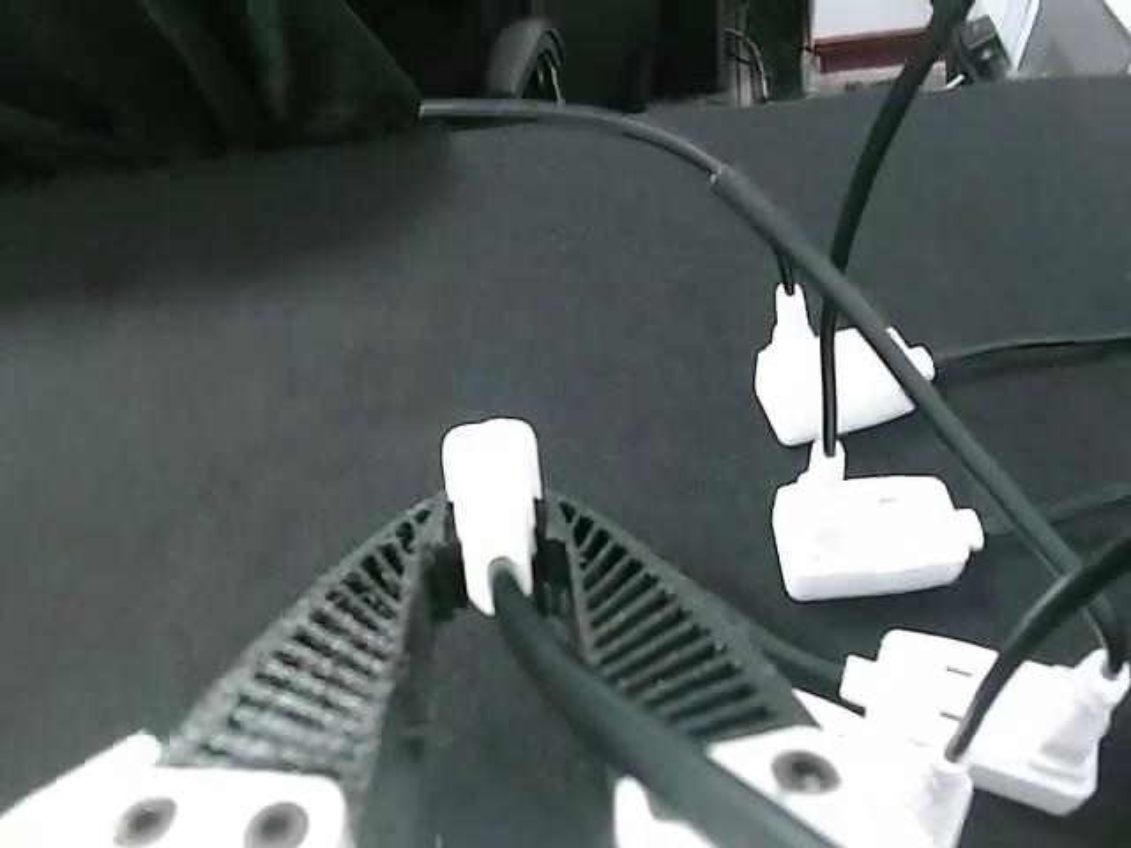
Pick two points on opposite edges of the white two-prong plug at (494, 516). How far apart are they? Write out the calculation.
Real size: about 1.3 cm
Endpoints: (454, 521), (535, 511)
Apparent size = sqrt((535 - 454)^2 + (521 - 511)^2) = 82 px
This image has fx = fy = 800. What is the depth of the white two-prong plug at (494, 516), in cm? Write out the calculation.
Depth = focal length * real size / apparent size = 800 * 1.3 / 82 = 12.7 cm
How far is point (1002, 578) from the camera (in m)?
0.230
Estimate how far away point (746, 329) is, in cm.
30.5
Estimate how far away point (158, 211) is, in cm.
43.4
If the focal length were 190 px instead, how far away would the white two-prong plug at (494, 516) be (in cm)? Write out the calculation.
Depth = focal length * real size / apparent size = 190 * 1.3 / 82 = 3.0 cm
